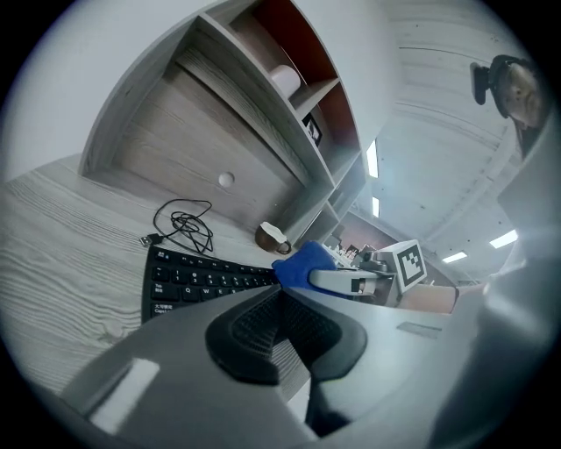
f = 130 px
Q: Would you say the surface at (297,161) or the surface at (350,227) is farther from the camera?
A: the surface at (350,227)
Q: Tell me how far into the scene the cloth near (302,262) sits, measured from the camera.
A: 21.0 centimetres
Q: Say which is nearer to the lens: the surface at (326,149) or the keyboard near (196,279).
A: the keyboard near (196,279)
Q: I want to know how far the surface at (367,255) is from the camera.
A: 21.8 centimetres
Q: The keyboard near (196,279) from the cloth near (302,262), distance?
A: 15.4 centimetres
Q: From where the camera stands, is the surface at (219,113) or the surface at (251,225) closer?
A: the surface at (219,113)
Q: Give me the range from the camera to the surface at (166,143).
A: 23.7 centimetres
